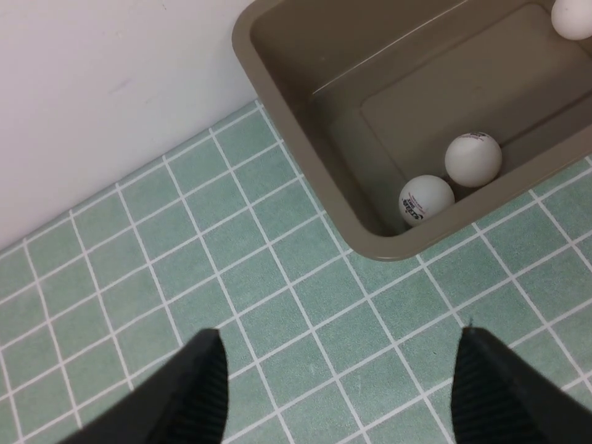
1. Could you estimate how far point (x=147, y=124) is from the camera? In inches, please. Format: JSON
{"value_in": 18.7}
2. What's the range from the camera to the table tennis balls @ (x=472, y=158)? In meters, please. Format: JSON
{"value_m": 0.397}
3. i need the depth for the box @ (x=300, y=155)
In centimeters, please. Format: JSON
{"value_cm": 36.4}
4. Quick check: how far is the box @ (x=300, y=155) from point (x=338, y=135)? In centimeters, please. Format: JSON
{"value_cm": 10.7}
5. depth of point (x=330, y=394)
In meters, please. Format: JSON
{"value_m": 0.392}
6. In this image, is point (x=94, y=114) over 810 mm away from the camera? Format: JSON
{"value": false}
